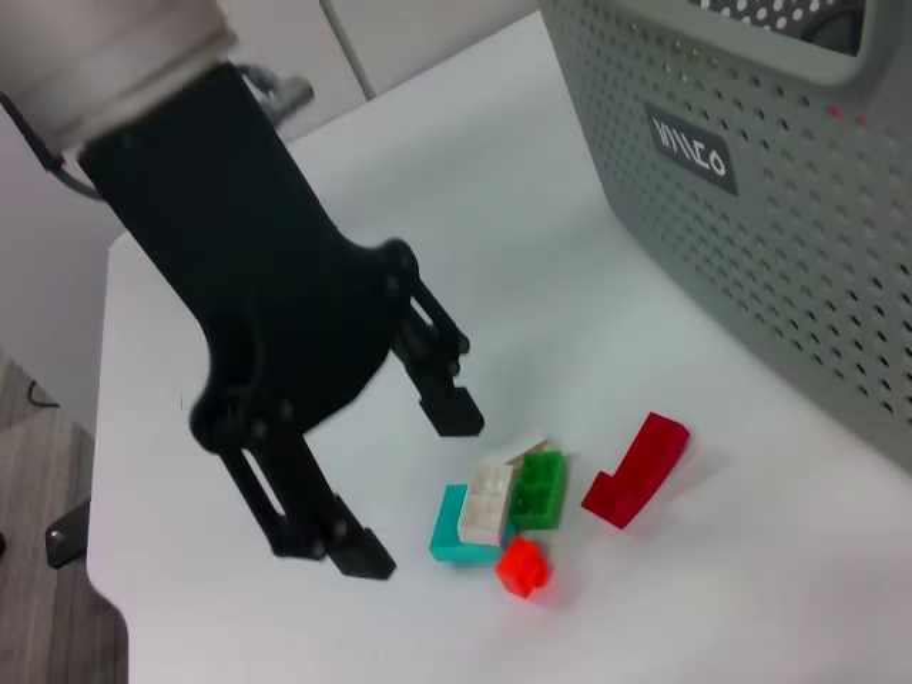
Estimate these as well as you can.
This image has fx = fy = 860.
| larger camera distance the storage bin seen at (x=798, y=213) or the green block seen at (x=539, y=488) | green block |
| grip width for the green block seen at (x=539, y=488) (centimetres) | 1.9 |
| estimated width of the small red block seen at (x=525, y=565) (centimetres) | 1.9 |
